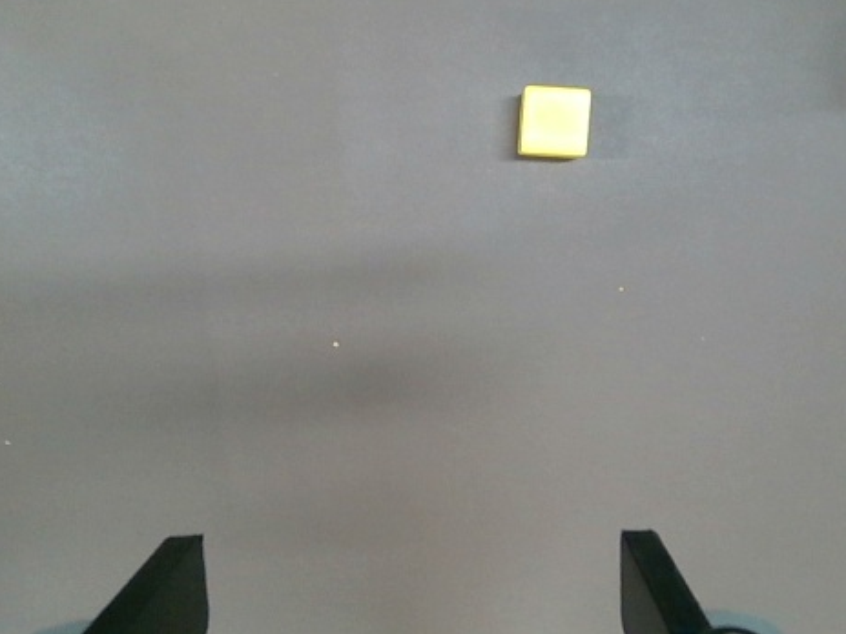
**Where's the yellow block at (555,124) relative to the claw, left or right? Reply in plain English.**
The yellow block at (555,124)? right.

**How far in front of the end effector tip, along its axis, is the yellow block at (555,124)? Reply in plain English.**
It's 38.5 cm.

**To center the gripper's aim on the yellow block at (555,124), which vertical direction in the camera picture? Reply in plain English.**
Up.

